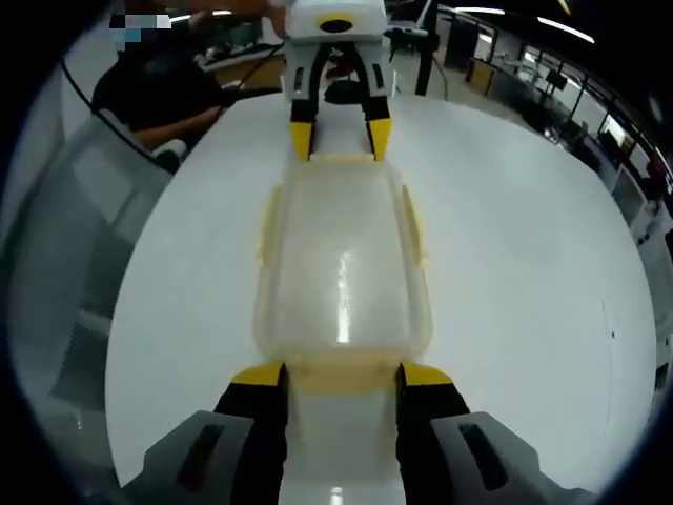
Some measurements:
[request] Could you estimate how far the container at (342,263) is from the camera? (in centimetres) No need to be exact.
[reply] Roughly 15 centimetres.
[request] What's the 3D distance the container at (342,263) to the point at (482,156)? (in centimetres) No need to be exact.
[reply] ~26 centimetres
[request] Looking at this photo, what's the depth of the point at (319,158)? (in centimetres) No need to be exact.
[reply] The point at (319,158) sits about 21 centimetres away.
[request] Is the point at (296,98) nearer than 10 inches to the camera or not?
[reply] yes
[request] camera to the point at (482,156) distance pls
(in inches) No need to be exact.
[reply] The point at (482,156) sits about 10 inches away.
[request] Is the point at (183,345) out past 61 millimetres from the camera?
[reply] yes
